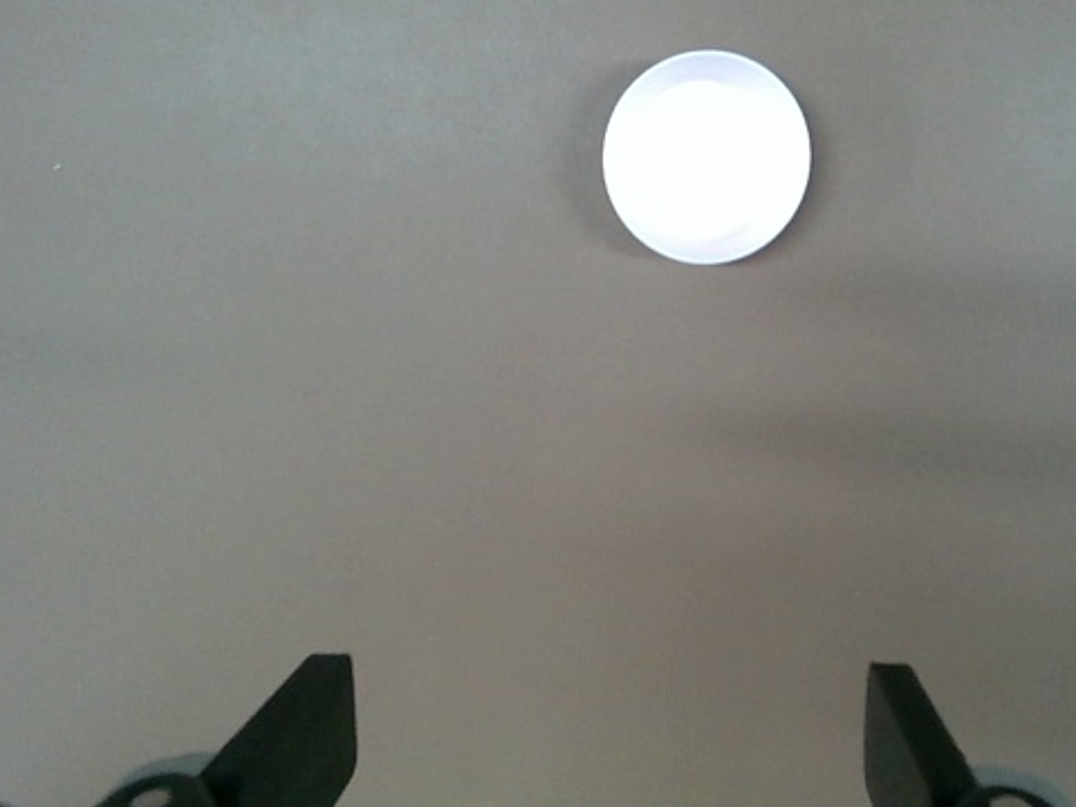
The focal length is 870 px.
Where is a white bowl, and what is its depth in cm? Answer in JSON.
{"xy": [705, 158], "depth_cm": 53.1}
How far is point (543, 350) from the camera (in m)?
0.563
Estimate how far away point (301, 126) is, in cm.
52.9
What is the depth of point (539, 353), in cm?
56.3
